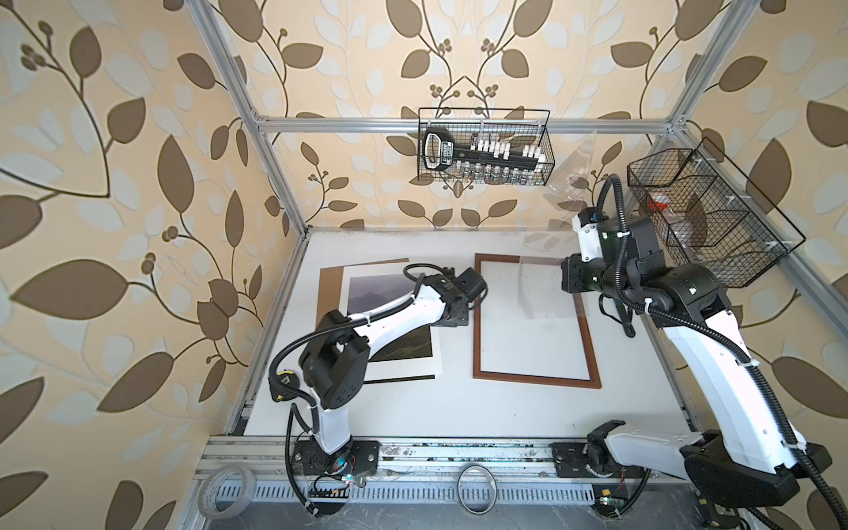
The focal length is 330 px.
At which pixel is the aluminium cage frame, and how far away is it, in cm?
(667, 129), 92.9 cm
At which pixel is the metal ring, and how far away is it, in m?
(491, 471), 0.748 m
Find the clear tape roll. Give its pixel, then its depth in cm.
(225, 491), 71.9 cm
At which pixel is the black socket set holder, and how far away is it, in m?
(440, 151), 0.864 m
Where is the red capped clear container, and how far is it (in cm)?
(658, 199), 89.4 cm
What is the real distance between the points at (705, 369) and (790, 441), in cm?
10.4
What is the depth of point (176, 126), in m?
0.700
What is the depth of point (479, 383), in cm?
87.6
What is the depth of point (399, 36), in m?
0.780
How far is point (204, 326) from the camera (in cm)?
75.1
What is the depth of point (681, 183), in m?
0.872
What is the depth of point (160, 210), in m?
0.652
